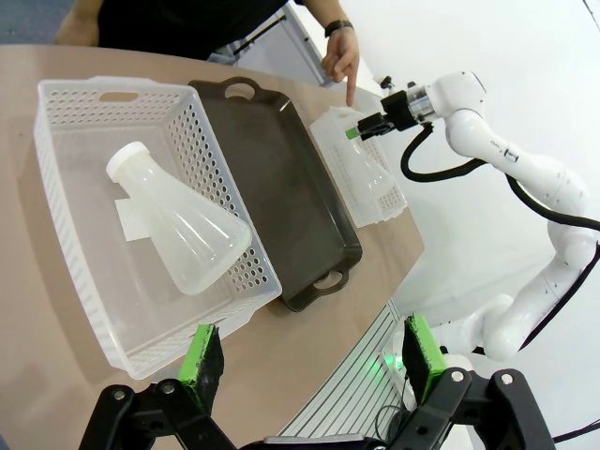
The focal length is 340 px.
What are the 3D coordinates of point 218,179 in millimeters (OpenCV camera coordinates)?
(-108, -76, 402)

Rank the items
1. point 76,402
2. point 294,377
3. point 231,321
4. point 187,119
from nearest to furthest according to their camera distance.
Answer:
point 76,402, point 231,321, point 187,119, point 294,377

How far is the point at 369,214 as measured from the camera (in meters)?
0.744

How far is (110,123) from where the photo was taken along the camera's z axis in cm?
35.3

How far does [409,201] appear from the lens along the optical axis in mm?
1676

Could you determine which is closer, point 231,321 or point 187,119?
point 231,321

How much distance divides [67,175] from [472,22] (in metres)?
1.799

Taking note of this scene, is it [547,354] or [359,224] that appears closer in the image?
[359,224]

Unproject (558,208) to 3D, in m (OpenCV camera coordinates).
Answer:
(0.550, -0.072, 0.595)

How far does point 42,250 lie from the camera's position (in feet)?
0.848

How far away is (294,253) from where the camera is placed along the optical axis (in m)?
0.572

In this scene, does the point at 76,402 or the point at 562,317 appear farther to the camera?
the point at 562,317

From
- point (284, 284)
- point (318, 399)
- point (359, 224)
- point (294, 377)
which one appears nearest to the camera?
point (294, 377)

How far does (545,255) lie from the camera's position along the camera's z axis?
4.340 feet

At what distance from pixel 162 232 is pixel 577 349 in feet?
6.003

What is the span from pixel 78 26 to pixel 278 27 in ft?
6.229

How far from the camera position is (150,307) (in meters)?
0.341

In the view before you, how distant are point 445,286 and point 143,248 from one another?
1.580m

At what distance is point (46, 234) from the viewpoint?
266mm

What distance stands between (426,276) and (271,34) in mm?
1838

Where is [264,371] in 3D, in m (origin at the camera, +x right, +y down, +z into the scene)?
(-0.057, 0.177, 0.435)

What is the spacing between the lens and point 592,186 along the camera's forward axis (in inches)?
44.84

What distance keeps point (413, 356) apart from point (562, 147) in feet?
5.364
